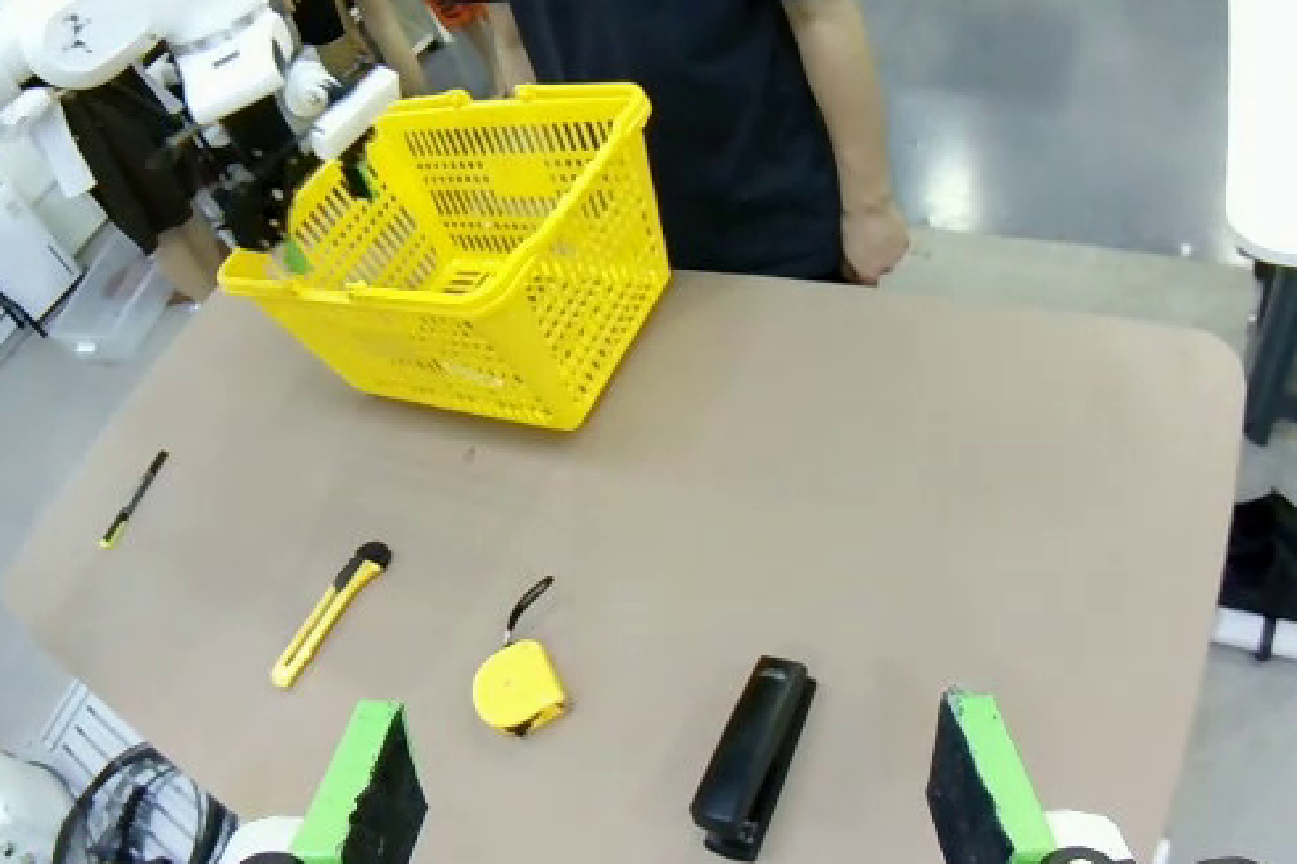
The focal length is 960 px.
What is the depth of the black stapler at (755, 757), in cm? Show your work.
True size ≈ 4.0 cm
Edges: (720, 745), (785, 768)
Size in the image = √((785 - 720)² + (768 - 745)²) = 69 px
Depth = focal length × true size / size in the image = 960 × 4.0 / 69 = 55.7 cm
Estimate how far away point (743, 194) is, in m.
1.000
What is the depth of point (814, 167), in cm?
100.7
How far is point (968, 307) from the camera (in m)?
0.723
